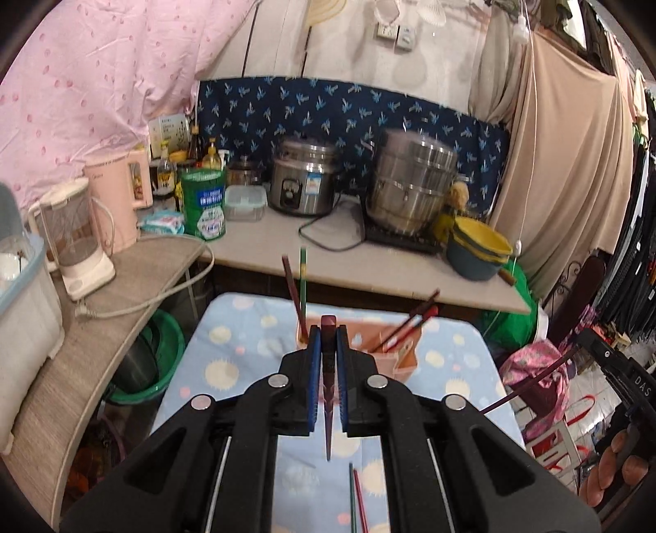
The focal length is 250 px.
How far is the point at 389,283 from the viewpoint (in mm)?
653

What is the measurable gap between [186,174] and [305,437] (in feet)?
2.221

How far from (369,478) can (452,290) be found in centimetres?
56.2

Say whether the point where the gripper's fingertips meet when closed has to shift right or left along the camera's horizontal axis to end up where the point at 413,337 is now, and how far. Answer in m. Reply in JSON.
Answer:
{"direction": "right", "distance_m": 0.137}

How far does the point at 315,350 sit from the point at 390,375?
28.6 cm

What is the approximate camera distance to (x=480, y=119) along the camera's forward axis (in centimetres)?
85.0

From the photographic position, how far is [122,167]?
0.423 m

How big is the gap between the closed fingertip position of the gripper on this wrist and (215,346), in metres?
0.400

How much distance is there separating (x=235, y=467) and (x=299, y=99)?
3.685 ft

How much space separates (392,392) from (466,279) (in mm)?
813

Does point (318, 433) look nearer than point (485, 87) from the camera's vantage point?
Yes

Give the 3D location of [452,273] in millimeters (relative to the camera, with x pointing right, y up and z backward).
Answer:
(411, -23, -765)

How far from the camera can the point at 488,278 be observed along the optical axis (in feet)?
2.444

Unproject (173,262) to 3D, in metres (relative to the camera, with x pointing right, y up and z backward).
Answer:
(-0.367, 0.009, -0.516)

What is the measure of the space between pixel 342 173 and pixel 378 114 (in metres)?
0.318

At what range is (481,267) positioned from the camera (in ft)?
2.295

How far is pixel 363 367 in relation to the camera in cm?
8.9

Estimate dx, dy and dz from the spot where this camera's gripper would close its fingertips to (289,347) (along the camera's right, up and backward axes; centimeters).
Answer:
(-7.6, -12.5, -34.5)

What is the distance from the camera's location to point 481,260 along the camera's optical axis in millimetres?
681

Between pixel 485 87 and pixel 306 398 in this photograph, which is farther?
pixel 485 87

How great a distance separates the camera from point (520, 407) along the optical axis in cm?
77.1

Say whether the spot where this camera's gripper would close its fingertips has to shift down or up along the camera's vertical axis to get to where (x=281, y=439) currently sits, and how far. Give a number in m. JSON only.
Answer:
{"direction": "down", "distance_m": 0.231}

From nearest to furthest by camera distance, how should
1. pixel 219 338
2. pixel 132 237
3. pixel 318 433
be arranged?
pixel 318 433 < pixel 219 338 < pixel 132 237

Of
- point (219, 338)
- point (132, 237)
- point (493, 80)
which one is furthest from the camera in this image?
point (493, 80)

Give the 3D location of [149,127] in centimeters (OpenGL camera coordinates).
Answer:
(-71.2, 55.3, -70.0)

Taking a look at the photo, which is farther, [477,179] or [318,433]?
[477,179]

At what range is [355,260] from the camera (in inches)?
28.22
